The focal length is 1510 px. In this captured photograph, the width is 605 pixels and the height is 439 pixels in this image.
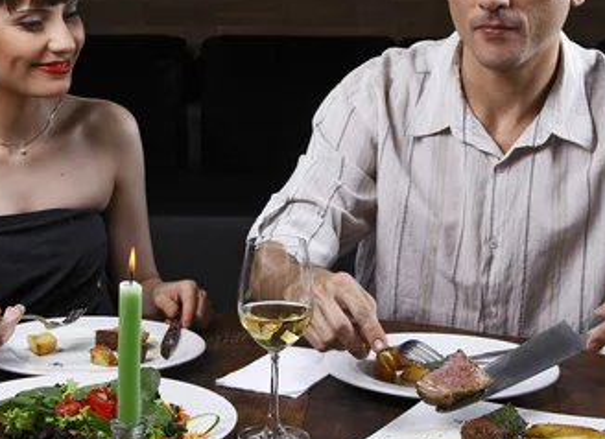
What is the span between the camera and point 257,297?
1.56 metres

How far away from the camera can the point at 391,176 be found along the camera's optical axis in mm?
2491

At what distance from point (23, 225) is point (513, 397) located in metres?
1.08

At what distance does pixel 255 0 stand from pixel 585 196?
119 inches

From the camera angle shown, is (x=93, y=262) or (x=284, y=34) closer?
(x=93, y=262)

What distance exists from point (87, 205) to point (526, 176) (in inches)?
30.3

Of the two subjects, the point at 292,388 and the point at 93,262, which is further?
the point at 93,262

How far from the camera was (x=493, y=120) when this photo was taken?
8.11ft

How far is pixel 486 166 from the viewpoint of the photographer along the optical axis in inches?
96.2

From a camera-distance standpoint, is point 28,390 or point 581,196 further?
point 581,196

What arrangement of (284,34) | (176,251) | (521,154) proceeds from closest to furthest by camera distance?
(521,154) → (176,251) → (284,34)

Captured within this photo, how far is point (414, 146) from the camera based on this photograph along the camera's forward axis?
97.9 inches

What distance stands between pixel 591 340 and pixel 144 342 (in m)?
0.57

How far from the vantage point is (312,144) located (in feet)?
8.28

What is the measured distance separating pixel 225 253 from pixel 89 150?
160 centimetres

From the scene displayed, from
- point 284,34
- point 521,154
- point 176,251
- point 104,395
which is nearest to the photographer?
point 104,395

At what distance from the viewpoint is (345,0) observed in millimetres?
5289

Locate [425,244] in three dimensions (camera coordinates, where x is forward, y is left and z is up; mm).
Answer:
(2488, -202, -41)

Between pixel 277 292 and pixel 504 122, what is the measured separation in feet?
3.30

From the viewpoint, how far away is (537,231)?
2.43 m

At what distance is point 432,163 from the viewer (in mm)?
2477

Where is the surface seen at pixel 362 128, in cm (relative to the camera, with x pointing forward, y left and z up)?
(249, -10, 15)

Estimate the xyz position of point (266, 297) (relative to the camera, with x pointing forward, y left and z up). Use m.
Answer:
(1.55, 0.04, -0.08)
